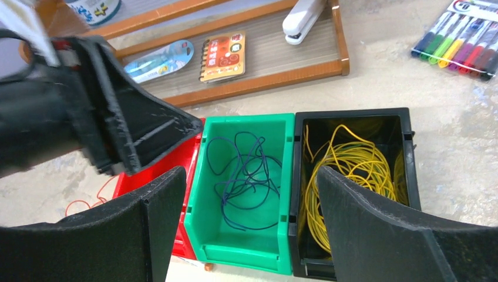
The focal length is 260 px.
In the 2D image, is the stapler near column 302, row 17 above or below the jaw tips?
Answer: Above
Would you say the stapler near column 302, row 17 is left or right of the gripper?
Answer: Right
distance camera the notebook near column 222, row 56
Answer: About 45.5 cm
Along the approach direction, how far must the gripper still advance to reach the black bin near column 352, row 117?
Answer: About 11.8 cm
